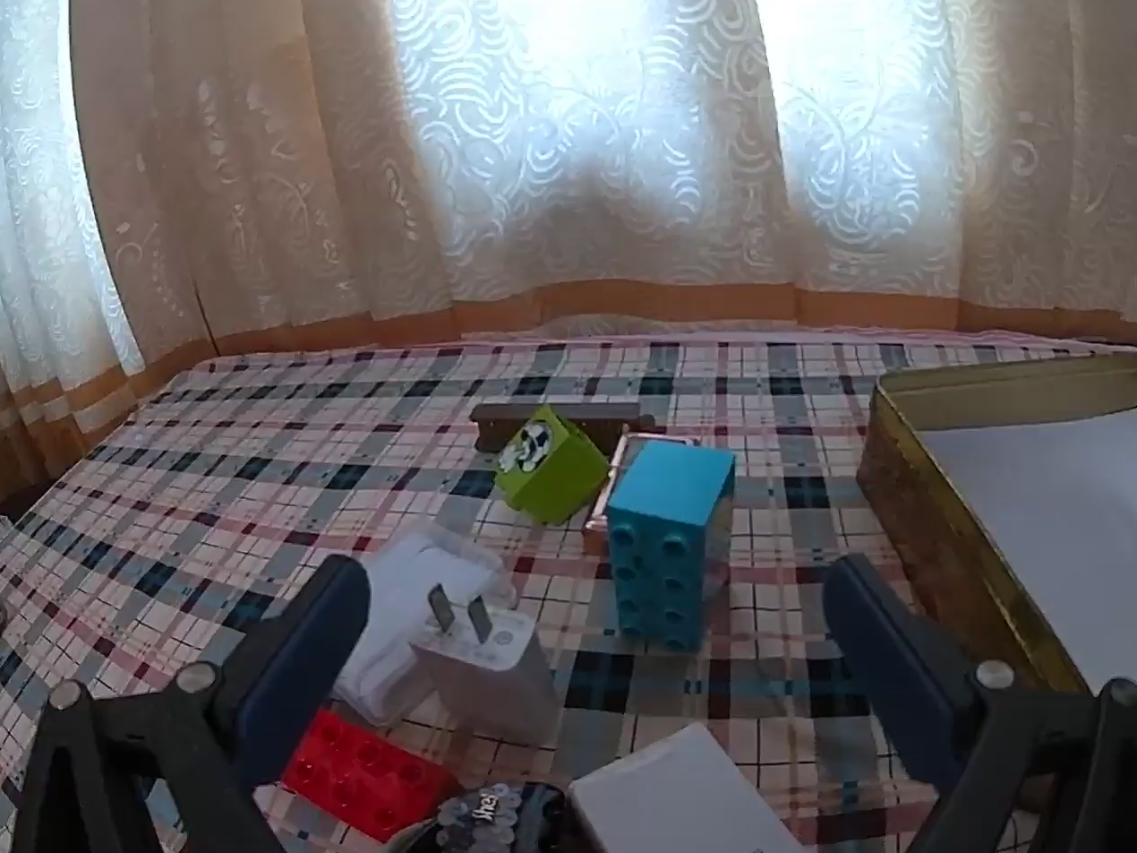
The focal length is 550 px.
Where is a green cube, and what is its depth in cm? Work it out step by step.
Location: (552, 468)
Edge pixels: (517, 509), (582, 432)
Apparent size = √((582 − 517)² + (509 − 432)²) = 101 px
Actual size ≈ 4.4 cm
Depth = focal length × actual size ÷ apparent size = 550 × 4.4 ÷ 101 = 24.0 cm
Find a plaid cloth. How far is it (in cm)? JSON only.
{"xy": [253, 468], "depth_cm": 31.2}
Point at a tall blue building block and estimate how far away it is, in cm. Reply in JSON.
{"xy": [671, 508], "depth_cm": 15.7}
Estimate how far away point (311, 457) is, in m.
0.32
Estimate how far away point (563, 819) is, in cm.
11.8
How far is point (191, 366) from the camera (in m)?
0.52
